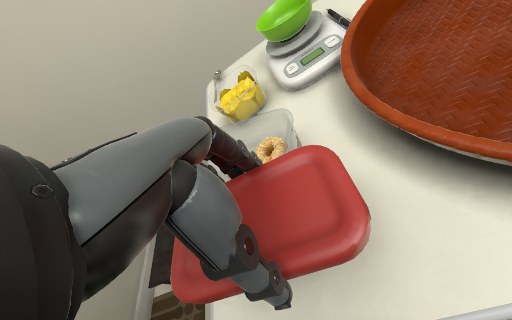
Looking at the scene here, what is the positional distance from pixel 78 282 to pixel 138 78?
1.01m

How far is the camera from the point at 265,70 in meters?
0.47

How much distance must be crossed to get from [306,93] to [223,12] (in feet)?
2.04

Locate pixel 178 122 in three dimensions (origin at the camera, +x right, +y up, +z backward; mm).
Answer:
(-40, 20, -107)

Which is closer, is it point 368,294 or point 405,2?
point 368,294

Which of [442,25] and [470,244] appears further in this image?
[442,25]

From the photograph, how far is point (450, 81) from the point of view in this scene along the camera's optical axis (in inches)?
8.98

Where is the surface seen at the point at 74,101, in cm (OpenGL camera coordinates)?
(-78.6, 25.3, -89.3)

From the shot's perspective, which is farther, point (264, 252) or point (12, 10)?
point (12, 10)

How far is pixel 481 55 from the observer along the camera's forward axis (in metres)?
0.23

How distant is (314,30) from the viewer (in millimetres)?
376

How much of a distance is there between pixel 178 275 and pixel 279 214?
10.0cm

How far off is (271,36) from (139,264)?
1.46 meters

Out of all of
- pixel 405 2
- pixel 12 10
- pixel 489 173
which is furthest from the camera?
pixel 12 10

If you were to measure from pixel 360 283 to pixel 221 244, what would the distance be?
0.16 meters

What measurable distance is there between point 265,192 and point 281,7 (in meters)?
0.43

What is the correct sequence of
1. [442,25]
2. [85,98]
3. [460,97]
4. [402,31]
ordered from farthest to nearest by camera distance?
[85,98]
[402,31]
[442,25]
[460,97]

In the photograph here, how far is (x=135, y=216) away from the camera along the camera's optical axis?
6.0 cm

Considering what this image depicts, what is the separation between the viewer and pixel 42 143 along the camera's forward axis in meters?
1.01

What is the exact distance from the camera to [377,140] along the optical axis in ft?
0.79

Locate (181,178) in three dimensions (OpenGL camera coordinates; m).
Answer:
(-0.029, -0.007, -0.082)

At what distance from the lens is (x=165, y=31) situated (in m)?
0.77

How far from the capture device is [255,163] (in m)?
0.19
